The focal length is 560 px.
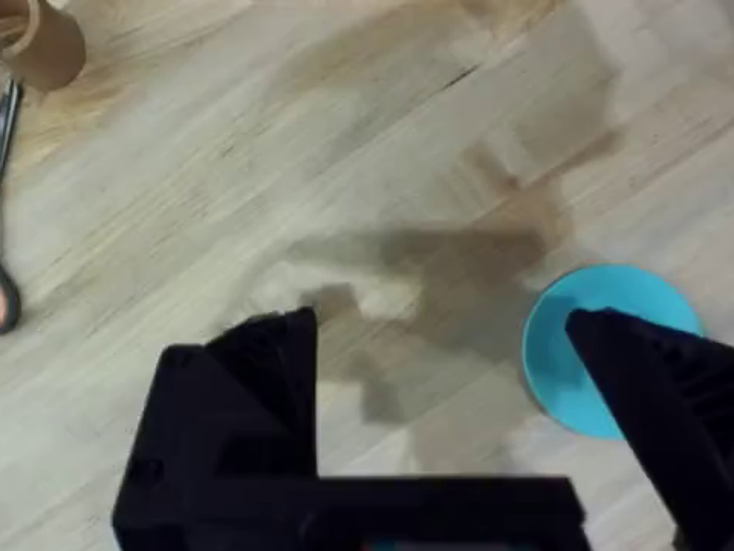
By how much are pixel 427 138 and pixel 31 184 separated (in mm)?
305

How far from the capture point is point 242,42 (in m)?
0.41

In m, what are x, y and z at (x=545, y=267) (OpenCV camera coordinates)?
(0.122, -0.006, 0.398)

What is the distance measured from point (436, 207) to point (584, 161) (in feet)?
0.34

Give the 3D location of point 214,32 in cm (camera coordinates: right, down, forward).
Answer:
(-11.5, -18.3, 41.4)

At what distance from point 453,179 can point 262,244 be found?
14.5 cm

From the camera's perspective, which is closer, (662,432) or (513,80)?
(662,432)

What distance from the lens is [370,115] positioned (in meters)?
0.41

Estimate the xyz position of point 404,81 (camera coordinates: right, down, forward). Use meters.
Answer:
(0.026, -0.139, 0.407)

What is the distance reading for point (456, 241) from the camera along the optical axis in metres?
0.40

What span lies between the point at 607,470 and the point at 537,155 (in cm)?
21.9

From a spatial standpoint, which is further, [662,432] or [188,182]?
[188,182]

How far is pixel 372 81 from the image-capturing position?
408mm

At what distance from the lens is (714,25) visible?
40.3 centimetres

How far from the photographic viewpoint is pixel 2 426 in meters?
0.40

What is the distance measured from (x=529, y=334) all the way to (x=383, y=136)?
6.76 inches

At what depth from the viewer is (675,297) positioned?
1.265 ft

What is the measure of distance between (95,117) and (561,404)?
15.70 inches

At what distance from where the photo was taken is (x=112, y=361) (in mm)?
403

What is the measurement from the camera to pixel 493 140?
403mm
